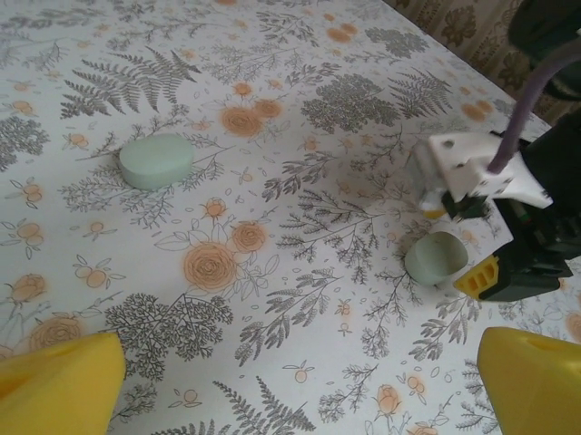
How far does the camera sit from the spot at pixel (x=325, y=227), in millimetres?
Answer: 324
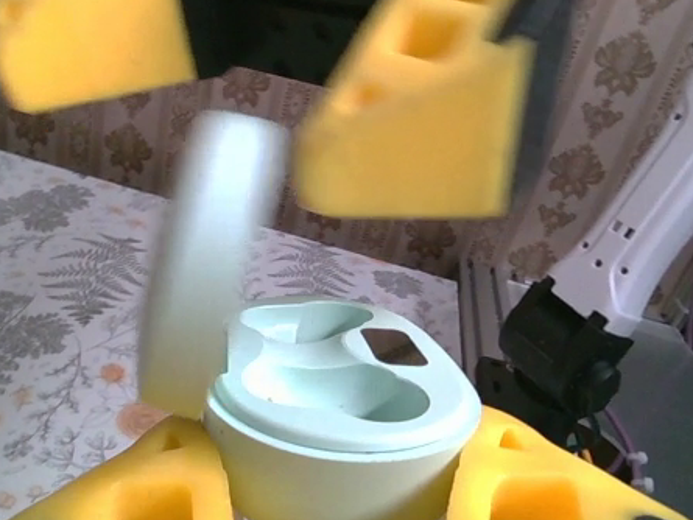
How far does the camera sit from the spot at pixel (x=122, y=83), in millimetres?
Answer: 152
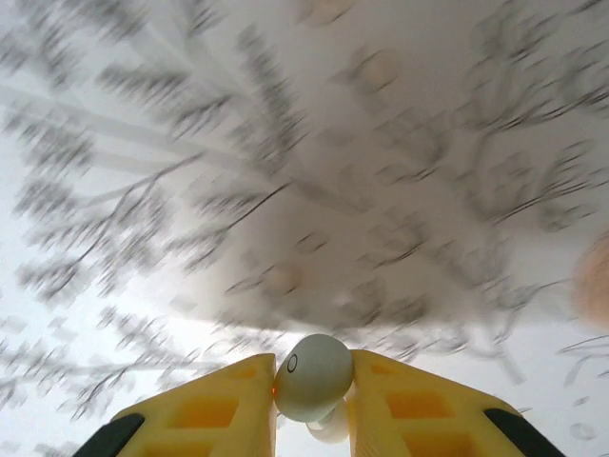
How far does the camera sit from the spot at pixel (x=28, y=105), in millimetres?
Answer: 80
